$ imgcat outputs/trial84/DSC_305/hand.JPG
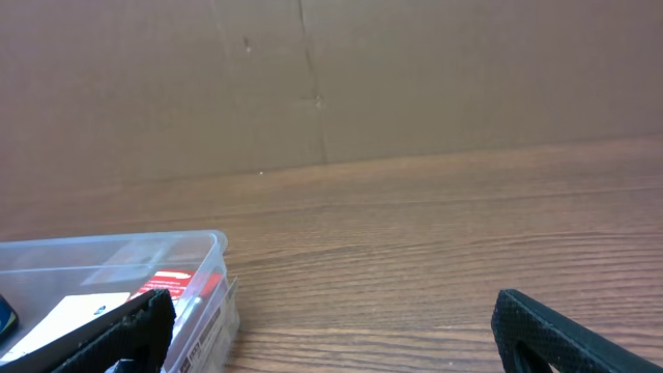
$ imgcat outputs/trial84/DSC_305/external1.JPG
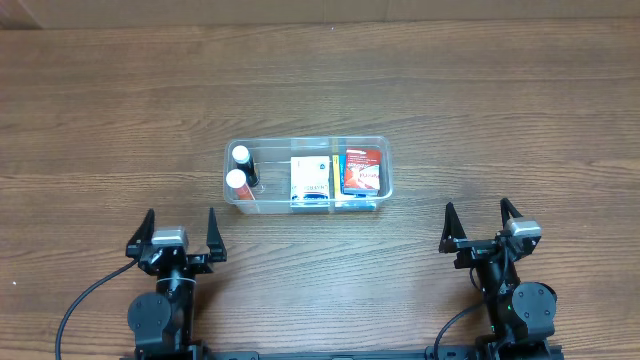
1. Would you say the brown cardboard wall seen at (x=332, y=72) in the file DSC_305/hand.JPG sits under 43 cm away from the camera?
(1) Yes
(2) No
(2)
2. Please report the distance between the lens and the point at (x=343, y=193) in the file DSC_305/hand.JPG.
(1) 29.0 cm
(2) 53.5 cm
(2)
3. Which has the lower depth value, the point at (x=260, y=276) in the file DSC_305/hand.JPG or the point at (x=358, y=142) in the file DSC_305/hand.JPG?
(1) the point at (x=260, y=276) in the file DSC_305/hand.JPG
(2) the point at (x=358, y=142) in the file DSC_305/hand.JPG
(1)
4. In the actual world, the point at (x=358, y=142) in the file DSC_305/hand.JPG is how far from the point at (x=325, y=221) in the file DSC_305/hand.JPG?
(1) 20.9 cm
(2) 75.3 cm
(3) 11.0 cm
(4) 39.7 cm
(1)
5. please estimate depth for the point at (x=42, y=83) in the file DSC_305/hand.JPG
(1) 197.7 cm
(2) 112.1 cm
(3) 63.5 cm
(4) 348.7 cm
(3)
